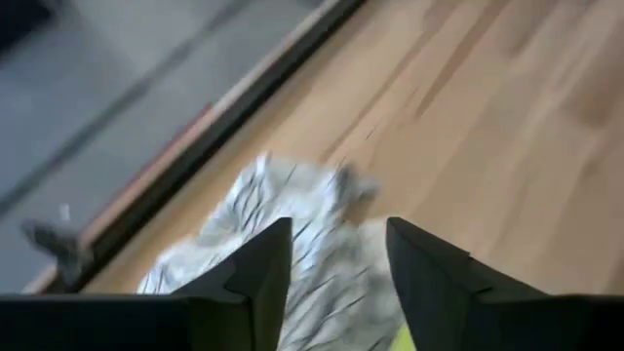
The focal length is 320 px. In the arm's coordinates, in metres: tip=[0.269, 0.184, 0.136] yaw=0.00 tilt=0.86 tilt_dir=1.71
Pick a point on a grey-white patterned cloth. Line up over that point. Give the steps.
Grey-white patterned cloth: pixel (343, 316)
Going straight down, the gripper lands at: (361, 296)
Offset right in the picture ≈ -0.014 m
Offset up in the picture ≈ -0.014 m
Picture right, in the arm's axes = (cos(yaw), sin(yaw)) = (cos(0.00), sin(0.00)) = (1.000, 0.000)
Picture up, in the arm's axes = (-sin(yaw), cos(yaw)) = (0.000, 1.000)
Move = offset right × picture right + offset up × picture up = -0.014 × (1.000, 0.000) + (-0.014) × (0.000, 1.000) = (-0.014, -0.014) m
Target = tip + move = (0.269, 0.184) + (-0.014, -0.014) = (0.255, 0.170) m
Distance to move = √((-0.014)² + (-0.014)²) = 0.01980 m
Lined up already (within 0.02 m)? 0.01980 < 0.02, so yes
